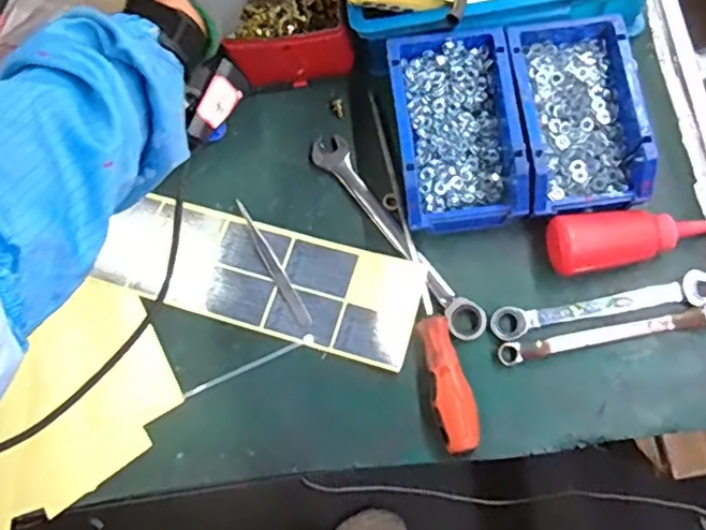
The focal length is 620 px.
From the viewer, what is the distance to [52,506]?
0.534 metres

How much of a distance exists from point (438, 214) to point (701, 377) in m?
0.252

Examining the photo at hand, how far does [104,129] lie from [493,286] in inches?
13.30

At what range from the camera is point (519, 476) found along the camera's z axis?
1.110 metres

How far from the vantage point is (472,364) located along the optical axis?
0.518 m

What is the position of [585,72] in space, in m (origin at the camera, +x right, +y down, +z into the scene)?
(0.203, -0.168, 0.516)

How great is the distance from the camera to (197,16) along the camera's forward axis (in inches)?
17.16

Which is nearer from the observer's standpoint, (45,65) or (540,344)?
(45,65)

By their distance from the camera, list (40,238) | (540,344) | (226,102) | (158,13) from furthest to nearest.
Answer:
(540,344) > (226,102) > (158,13) > (40,238)

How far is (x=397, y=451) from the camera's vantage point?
512mm

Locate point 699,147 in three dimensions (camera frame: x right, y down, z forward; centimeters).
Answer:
(33.2, -11.2, 55.8)

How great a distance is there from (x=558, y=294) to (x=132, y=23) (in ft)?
1.249

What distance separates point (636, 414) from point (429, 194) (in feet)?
0.803

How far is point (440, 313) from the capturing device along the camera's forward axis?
517mm

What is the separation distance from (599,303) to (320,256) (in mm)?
244

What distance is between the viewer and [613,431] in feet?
1.593

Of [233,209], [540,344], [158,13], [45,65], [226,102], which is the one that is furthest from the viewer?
[233,209]

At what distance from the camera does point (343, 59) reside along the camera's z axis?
0.578m

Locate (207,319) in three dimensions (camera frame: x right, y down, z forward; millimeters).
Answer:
(-120, 44, 551)

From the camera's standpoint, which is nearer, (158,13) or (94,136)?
(94,136)

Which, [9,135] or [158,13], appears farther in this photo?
[158,13]

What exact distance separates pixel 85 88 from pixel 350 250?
0.264 meters

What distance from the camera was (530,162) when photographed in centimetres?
47.9
